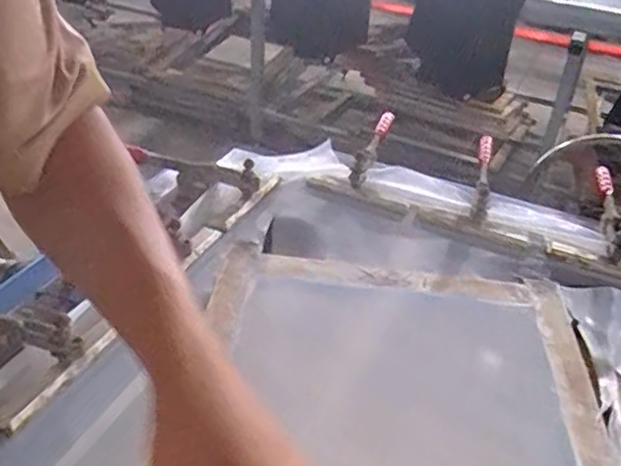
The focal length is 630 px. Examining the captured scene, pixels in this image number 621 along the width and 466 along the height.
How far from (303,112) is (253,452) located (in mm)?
2250

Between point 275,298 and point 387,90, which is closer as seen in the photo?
point 275,298

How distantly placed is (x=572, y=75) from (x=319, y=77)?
43.50 inches

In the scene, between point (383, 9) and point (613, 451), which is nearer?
point (613, 451)

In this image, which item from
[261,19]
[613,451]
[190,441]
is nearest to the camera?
[190,441]

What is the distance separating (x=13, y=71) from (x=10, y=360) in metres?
0.32

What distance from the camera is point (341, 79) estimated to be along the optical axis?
8.901ft

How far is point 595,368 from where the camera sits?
625 mm

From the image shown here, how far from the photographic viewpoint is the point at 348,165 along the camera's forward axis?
84.0 centimetres

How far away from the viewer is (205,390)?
31.2 cm

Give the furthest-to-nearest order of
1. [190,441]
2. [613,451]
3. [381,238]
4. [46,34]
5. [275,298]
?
[381,238] > [275,298] > [613,451] > [46,34] > [190,441]

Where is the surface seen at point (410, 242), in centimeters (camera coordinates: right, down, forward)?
(12.5, 1.2, 77.9)

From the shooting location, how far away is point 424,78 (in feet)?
7.46

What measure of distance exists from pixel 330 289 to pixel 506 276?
216 mm

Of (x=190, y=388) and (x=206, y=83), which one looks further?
(x=206, y=83)

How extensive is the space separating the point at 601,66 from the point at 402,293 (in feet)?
7.00

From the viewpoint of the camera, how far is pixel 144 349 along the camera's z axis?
34.0 cm

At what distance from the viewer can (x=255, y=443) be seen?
0.988 feet

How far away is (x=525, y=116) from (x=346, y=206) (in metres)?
2.04

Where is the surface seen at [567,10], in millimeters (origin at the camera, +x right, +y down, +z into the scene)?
(704, -609, 1677)

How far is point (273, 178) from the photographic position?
84.6cm

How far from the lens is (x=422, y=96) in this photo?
2317 millimetres

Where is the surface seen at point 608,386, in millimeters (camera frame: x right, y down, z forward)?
(300, 155, 613)
